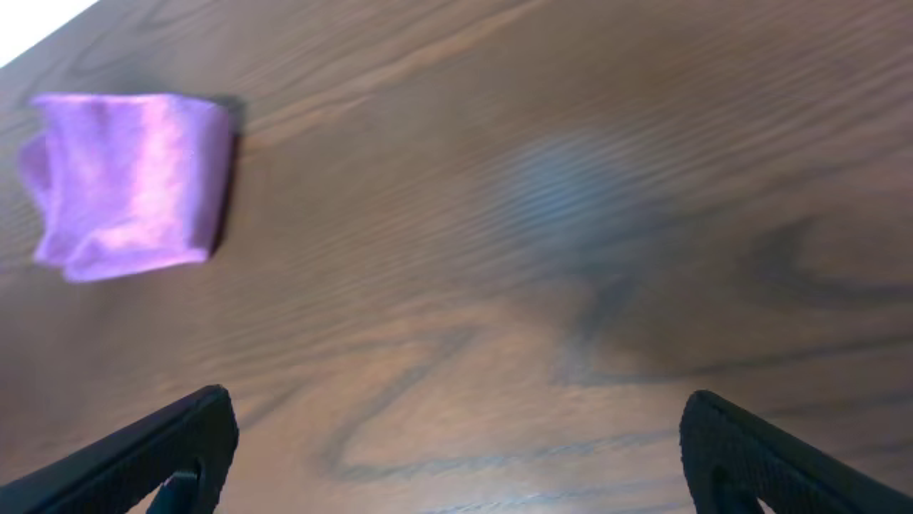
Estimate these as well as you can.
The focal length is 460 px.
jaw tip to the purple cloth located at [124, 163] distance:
0.366 metres
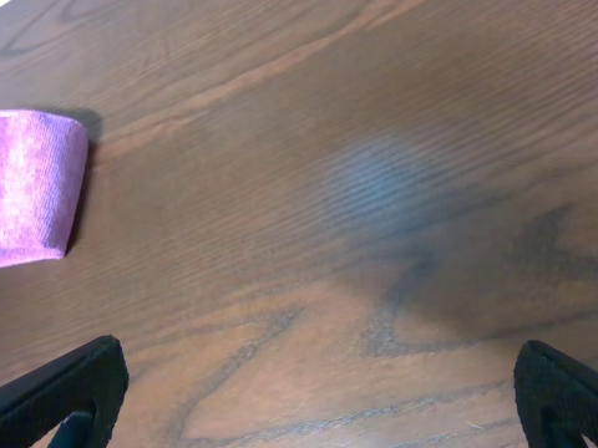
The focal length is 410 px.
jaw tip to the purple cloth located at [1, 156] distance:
0.362 metres
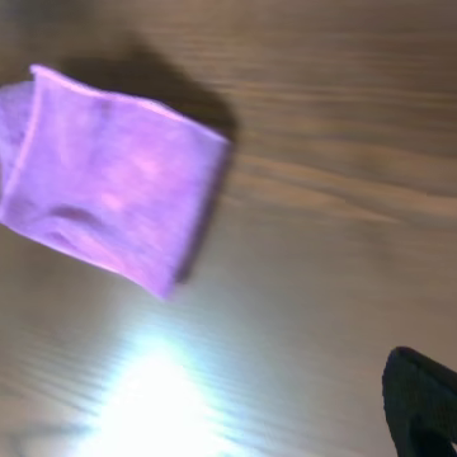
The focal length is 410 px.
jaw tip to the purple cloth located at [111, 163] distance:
0.213 metres
